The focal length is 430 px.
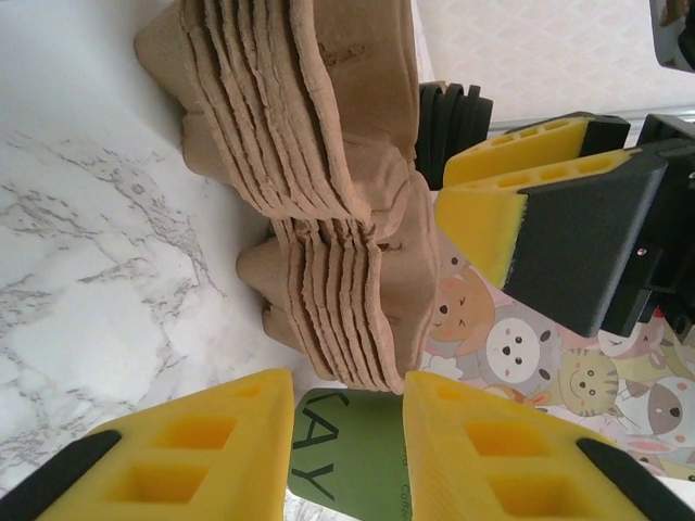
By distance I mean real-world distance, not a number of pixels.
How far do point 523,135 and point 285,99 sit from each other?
0.12 metres

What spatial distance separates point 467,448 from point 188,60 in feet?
0.42

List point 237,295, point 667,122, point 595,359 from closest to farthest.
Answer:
point 667,122, point 237,295, point 595,359

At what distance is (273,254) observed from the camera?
0.21 meters

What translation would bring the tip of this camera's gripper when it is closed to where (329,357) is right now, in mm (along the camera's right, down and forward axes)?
(-9, 17, 106)

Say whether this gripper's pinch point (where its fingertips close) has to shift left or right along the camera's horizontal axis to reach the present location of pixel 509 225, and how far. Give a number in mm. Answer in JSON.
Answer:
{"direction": "right", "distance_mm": 52}

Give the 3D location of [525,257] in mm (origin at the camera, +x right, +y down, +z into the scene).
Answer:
(59, 0, 140)

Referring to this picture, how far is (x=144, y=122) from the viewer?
0.543 ft

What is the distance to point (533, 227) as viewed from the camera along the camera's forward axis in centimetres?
13.5

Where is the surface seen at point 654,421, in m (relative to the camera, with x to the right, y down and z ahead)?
(0.218, 0.116, 0.298)

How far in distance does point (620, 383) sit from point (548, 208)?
0.24m

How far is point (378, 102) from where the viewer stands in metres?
0.21

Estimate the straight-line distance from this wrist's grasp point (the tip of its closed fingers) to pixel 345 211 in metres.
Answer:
0.08

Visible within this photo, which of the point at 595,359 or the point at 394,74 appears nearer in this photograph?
the point at 394,74

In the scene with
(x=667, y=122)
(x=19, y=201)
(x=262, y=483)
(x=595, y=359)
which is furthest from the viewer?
(x=595, y=359)

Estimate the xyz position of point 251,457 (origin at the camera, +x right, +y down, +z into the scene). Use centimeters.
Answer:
(-1.4, 2.9, 6.2)

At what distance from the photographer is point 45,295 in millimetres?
131

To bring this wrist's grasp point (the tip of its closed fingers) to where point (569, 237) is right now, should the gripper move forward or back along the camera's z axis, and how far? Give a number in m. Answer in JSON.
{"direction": "forward", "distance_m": 0.037}

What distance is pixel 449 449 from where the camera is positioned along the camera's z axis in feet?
0.20

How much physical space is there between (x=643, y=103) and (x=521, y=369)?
710 mm

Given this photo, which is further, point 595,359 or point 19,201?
point 595,359

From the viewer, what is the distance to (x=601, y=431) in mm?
311

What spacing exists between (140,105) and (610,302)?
0.610 ft

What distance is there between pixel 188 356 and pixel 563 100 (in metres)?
0.84

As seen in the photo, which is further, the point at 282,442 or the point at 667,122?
the point at 667,122

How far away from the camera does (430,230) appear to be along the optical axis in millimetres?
255

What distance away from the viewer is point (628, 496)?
52 mm
